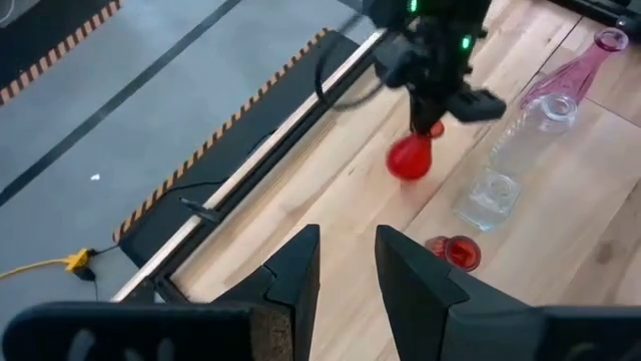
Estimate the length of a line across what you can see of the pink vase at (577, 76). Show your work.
True size ≈ 4.5 cm
Edges: (567, 63), (588, 90)
Apparent size = √((588 - 567)² + (90 - 63)²) = 34 px
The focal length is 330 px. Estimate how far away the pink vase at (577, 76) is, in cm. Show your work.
Distance from the camera = focal length · true size / apparent size = 330 · 4.5 / 34 = 43.7 cm
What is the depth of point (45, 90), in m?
1.801
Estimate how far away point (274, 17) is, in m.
1.863
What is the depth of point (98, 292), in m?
1.358
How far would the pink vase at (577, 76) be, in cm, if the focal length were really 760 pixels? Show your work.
Distance from the camera = focal length · true size / apparent size = 760 · 4.5 / 34 = 100.6 cm
